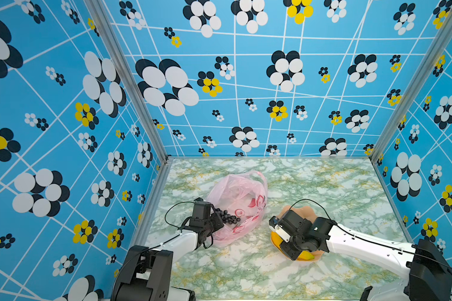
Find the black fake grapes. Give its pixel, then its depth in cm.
(227, 218), 95.1 cm
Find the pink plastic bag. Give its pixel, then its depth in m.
(244, 195), 1.051 m
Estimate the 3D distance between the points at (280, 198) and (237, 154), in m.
0.385
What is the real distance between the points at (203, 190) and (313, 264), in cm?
60.5
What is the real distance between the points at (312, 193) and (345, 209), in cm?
16.5
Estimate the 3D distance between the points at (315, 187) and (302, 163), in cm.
17.0
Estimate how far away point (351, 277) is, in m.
0.830
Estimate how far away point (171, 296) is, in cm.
55.8
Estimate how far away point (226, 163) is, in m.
1.206
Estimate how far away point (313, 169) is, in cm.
117.7
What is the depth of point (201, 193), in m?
1.081
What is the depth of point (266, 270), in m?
0.846
